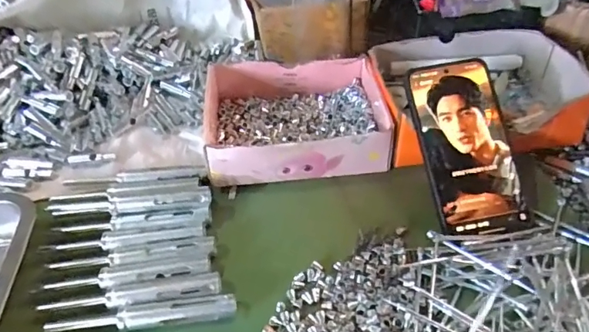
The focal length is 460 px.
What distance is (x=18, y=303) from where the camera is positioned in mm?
366

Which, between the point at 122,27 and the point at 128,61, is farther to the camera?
the point at 122,27

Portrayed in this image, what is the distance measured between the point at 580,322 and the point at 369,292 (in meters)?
0.14

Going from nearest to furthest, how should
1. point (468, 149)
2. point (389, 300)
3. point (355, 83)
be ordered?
point (389, 300)
point (468, 149)
point (355, 83)

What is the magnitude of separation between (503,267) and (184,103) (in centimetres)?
38.5

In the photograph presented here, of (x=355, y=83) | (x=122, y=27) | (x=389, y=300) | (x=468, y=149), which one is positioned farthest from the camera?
(x=122, y=27)

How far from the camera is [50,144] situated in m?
0.52

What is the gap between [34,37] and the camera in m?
0.57

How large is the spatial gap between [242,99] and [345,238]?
0.682 feet

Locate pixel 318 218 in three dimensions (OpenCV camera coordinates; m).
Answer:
(0.022, 0.048, 0.424)

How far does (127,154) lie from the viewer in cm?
49.8

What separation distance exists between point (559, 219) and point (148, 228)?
35.5 cm

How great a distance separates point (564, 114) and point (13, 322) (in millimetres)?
499

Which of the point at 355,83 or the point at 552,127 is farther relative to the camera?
the point at 355,83

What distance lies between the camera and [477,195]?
391 mm

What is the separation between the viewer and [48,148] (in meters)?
0.51

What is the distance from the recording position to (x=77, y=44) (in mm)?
578

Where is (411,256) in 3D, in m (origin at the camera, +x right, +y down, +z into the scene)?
(0.096, 0.074, 0.380)

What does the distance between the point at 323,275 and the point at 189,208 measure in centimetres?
13.6

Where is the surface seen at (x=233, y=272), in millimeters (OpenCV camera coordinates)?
(-51, 89, 387)

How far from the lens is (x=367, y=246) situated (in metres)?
0.39

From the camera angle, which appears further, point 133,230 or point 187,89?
point 187,89

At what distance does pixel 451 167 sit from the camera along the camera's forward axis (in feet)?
1.30
